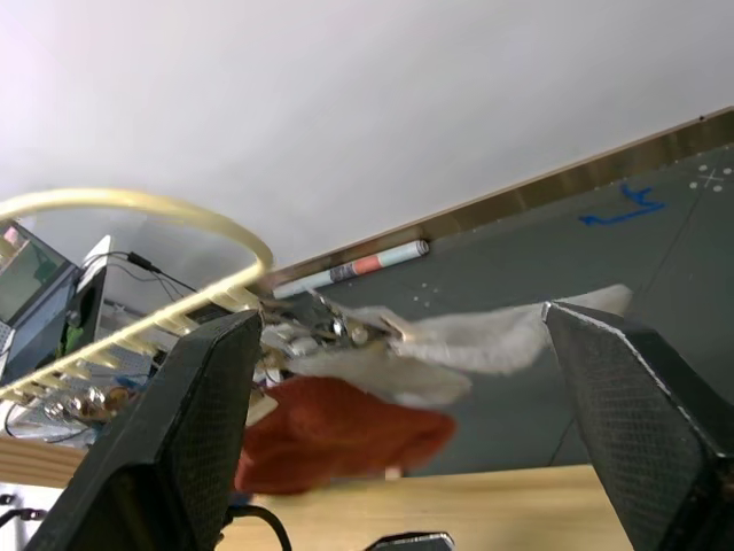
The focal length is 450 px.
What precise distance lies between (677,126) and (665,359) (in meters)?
1.112

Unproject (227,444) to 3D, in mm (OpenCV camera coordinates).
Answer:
(-25, 31, 80)

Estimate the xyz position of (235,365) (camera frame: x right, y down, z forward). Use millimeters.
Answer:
(-25, 18, 86)

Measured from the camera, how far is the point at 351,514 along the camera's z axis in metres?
0.360

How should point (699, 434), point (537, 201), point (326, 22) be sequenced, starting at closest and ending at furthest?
point (699, 434), point (326, 22), point (537, 201)

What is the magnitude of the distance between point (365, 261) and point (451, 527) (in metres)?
1.117

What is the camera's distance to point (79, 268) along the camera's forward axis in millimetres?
1182

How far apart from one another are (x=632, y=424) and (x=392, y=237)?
49.62 inches

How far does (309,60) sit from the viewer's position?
87.2 cm

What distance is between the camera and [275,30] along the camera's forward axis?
82.5cm

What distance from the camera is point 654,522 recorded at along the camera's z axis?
6.6cm

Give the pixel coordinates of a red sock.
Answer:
[345, 431]

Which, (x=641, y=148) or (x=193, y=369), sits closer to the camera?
(x=193, y=369)

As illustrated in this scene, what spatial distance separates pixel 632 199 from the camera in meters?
0.988

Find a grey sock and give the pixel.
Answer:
[470,338]

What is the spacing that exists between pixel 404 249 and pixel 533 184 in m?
0.411

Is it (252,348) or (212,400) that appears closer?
(212,400)

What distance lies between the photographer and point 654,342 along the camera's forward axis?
0.072m

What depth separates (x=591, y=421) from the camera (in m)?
0.084
